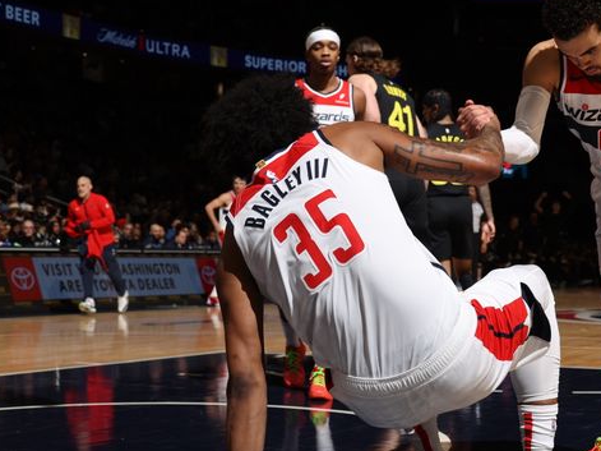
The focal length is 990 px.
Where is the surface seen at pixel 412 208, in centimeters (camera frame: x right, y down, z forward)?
(64, -9, 560)

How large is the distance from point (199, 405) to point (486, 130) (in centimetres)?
293

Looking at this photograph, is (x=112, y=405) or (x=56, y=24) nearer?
(x=112, y=405)

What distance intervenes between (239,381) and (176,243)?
15.5m

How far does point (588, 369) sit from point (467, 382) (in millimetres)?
4596

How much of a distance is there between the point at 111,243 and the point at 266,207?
11.6 metres

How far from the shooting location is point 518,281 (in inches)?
111

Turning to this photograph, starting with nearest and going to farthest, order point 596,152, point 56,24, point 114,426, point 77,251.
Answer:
point 596,152 → point 114,426 → point 77,251 → point 56,24

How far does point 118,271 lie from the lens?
13.9 metres

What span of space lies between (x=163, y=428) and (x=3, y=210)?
13347 millimetres

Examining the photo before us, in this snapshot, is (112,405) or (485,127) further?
(112,405)

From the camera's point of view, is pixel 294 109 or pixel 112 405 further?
pixel 112 405

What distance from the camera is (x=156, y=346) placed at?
8675 mm

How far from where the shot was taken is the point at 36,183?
68.9 ft

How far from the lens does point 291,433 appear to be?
4438mm

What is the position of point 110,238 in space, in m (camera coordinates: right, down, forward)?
(-2.61, 0.18, 13.84)

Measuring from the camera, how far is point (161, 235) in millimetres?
18736

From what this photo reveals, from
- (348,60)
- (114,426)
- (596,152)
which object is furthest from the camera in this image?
(348,60)

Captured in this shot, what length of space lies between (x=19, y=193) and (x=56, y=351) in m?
12.0

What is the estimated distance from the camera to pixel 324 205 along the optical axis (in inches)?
98.6

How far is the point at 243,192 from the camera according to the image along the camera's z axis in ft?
8.75

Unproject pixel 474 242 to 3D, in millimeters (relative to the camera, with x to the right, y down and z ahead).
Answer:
(1576, 150, 8954)

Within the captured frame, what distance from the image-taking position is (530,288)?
111 inches
